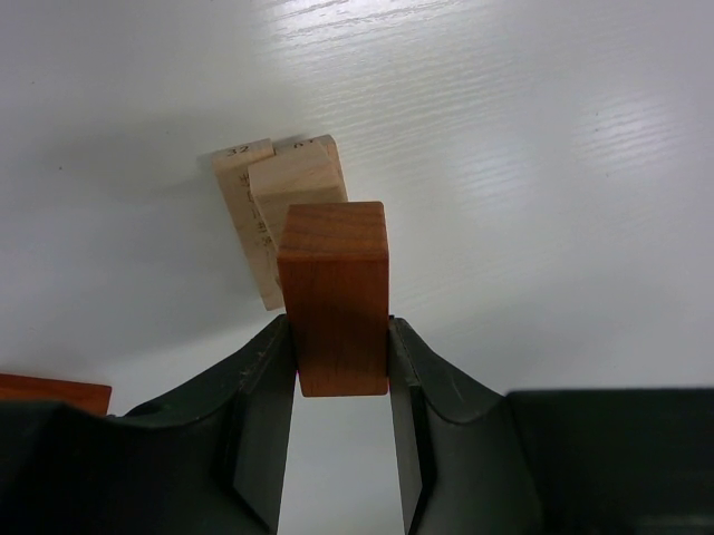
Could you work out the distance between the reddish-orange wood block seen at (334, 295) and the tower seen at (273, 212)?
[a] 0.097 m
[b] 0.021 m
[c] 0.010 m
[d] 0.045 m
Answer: [d]
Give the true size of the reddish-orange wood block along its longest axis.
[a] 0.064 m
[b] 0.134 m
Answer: [a]
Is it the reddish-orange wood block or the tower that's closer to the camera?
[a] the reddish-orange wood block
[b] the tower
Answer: [a]
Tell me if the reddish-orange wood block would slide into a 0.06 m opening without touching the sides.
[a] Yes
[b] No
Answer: [a]
